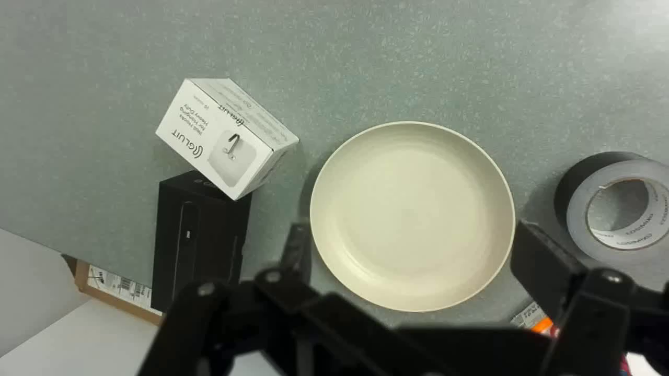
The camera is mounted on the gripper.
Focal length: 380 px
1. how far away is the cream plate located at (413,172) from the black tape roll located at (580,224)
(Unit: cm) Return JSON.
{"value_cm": 19.2}
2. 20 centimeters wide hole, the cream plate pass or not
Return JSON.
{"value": false}
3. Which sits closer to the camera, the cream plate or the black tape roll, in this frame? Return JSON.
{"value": "black tape roll"}
